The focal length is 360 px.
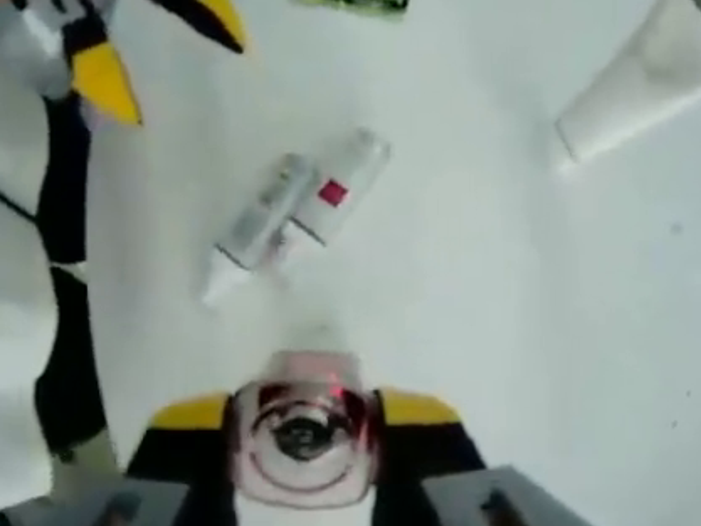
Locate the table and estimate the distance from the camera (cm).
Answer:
[143,39], 26.1 cm

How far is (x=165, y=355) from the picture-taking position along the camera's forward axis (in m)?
0.24

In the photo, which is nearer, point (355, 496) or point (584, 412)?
point (355, 496)

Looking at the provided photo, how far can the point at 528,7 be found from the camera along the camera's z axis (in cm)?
27.9

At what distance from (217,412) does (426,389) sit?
188mm

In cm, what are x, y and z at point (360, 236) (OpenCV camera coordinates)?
(0.7, -1.9, 25.1)

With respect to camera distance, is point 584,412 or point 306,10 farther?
point 306,10

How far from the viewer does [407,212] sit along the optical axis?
25.3 cm

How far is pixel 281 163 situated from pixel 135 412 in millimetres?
237

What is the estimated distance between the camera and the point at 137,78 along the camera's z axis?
0.26 meters

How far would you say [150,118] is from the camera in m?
0.25

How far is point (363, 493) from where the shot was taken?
0.08m

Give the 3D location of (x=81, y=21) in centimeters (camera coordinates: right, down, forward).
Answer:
(-12.8, -11.9, 10.3)

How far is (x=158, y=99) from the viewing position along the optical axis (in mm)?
255

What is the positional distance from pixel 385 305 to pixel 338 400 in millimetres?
163

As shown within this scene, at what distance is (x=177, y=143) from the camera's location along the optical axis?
0.25m

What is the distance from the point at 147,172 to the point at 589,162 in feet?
1.29

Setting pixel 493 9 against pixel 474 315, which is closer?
pixel 474 315
